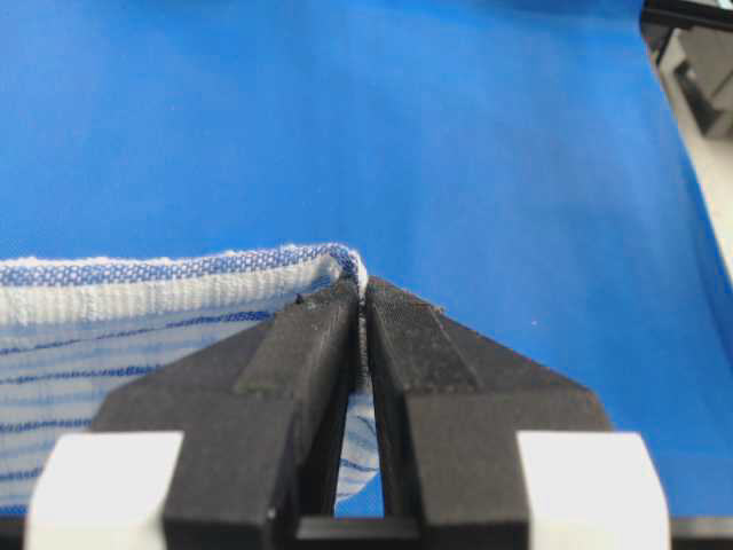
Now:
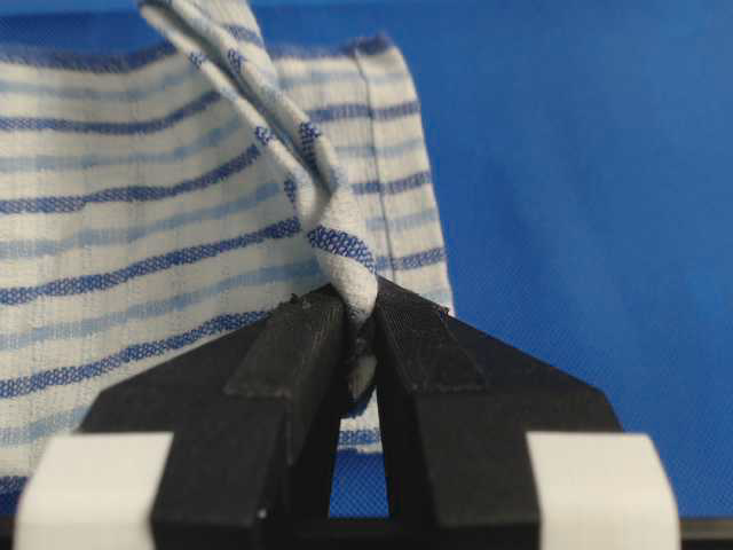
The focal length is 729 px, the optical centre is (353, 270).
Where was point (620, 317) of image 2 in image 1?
out of view
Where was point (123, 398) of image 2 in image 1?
on the gripper
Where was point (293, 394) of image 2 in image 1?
on the gripper
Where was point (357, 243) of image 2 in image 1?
moved
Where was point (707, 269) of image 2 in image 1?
out of view
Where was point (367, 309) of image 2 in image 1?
moved
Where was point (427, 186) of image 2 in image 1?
out of view
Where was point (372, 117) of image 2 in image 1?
out of view
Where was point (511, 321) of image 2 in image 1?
out of view
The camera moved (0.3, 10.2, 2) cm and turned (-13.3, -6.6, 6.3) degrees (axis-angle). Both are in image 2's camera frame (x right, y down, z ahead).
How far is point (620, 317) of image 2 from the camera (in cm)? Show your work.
Match in image 1: out of view, so can't triangulate
Depth by eye: about 23.7 cm
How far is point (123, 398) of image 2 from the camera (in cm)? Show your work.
Match in image 1: it moves with the camera, so can't triangulate
Depth by eye: about 9.1 cm
